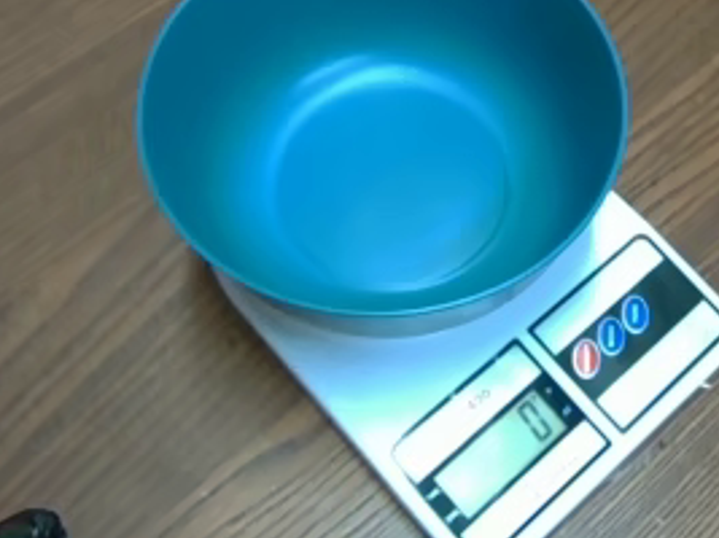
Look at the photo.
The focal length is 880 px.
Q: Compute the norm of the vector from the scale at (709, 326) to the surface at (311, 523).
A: 17.7 cm
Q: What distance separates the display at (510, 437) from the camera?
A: 33.1 cm
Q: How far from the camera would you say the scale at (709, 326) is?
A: 34.4 cm
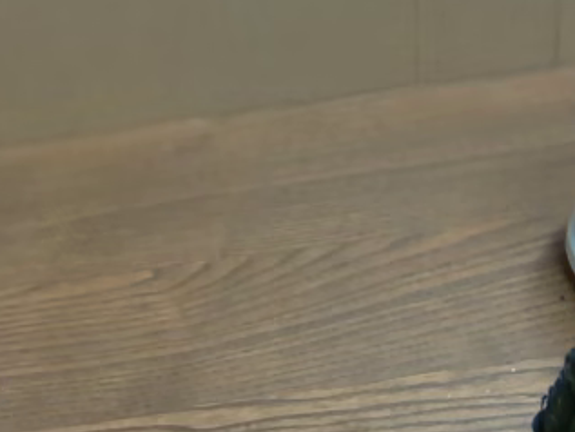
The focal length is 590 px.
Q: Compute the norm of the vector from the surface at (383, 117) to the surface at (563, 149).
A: 16.1 cm
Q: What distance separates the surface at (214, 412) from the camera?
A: 30.0 cm
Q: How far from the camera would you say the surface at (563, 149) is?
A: 46.9 cm
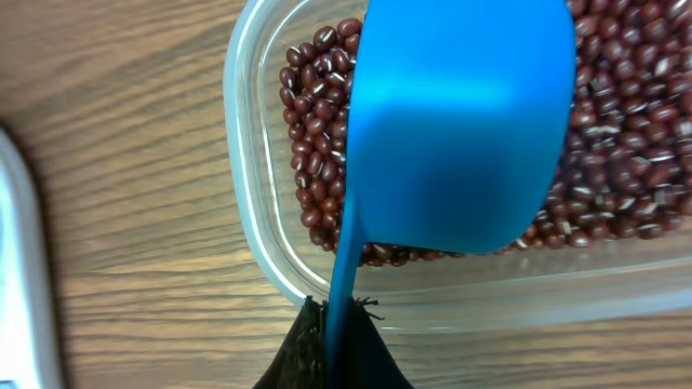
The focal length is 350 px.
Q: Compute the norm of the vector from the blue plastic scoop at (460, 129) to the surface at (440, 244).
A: 3.1 cm
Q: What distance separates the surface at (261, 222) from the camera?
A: 17.5 cm
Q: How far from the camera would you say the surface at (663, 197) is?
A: 11.1 cm
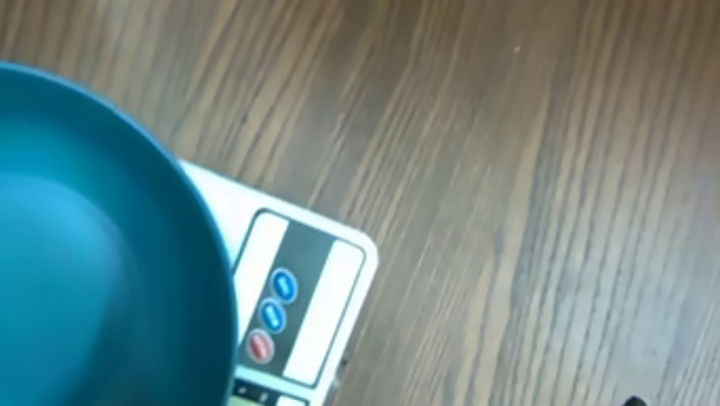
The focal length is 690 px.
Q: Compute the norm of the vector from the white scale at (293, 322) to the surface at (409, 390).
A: 7.2 cm
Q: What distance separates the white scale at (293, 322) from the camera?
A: 30.4 cm
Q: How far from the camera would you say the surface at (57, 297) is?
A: 26.0 cm
